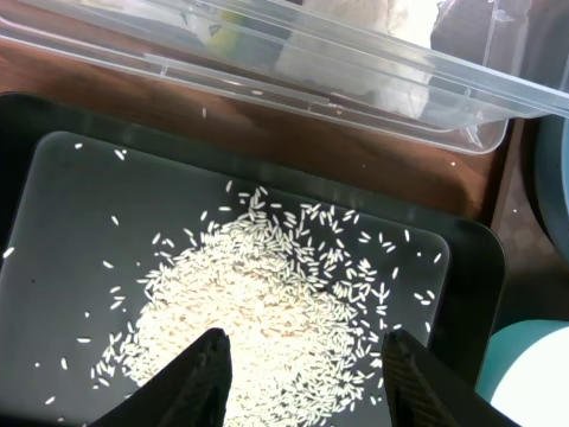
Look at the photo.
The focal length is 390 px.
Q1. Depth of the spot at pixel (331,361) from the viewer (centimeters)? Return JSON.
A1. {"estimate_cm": 22.9}

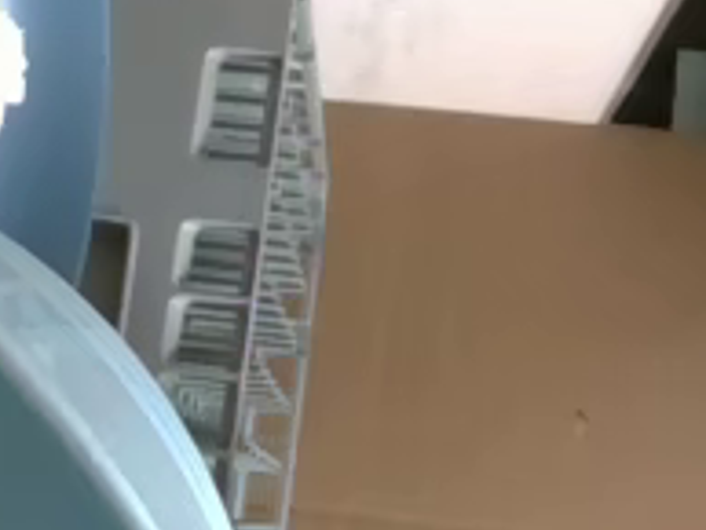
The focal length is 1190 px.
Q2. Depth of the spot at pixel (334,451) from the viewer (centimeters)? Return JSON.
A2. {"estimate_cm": 113.7}

